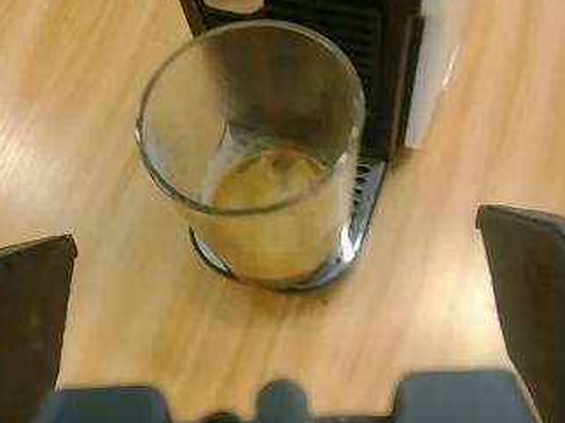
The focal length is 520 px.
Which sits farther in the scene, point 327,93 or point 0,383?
point 327,93

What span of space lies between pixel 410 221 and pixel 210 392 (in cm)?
12.9

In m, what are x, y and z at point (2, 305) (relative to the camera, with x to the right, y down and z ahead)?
(-0.048, 0.016, 0.088)

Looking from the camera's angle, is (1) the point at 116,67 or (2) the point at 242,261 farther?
(1) the point at 116,67

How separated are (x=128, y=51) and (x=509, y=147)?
22.9 cm

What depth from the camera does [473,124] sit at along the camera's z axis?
0.282m

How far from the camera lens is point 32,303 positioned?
0.097 metres

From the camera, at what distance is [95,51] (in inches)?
13.21

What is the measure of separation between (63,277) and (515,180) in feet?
0.745

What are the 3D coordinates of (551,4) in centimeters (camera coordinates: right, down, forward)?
(15.2, -11.6, 31.2)

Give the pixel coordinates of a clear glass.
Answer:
(252, 172)

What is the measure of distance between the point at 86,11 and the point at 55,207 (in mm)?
141

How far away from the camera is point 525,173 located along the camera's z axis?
0.267 metres

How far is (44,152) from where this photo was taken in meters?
0.305

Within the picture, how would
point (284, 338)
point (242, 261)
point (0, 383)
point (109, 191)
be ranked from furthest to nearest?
point (109, 191) → point (284, 338) → point (242, 261) → point (0, 383)

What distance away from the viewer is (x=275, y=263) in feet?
0.649

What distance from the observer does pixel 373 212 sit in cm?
24.1

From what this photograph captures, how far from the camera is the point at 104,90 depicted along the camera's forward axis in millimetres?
321
